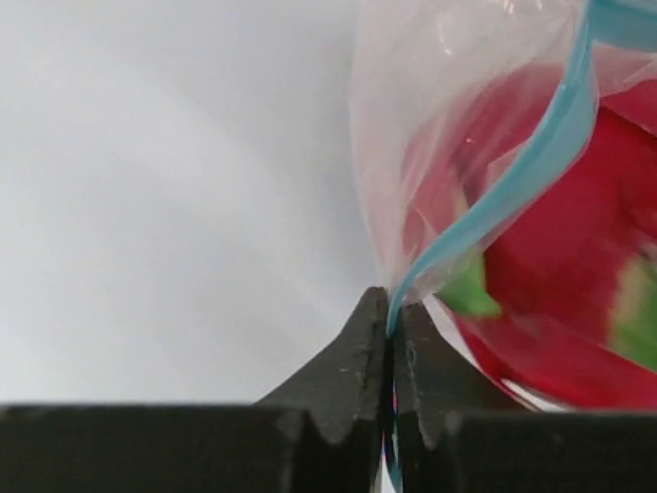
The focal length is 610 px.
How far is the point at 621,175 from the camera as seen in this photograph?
0.172 meters

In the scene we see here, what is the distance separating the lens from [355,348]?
0.338 ft

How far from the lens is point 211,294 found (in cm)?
31.9

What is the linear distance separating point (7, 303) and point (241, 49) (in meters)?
0.182

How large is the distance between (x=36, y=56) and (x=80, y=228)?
0.305 feet

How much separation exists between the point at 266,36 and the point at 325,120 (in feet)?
0.170

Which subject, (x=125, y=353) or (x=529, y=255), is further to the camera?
(x=125, y=353)

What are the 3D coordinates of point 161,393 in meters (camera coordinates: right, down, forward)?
(-0.087, 0.076, 0.328)

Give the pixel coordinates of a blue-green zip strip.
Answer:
[517,184]

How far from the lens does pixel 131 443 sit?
3.4cm

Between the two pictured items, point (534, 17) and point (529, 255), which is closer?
point (529, 255)

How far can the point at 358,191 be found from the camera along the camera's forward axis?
0.301m

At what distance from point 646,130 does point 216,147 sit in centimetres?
20.8

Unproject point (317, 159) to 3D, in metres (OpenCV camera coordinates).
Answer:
(-0.006, -0.044, 0.305)

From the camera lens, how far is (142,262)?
322mm

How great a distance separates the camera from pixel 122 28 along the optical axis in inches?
12.49

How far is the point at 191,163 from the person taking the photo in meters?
0.315
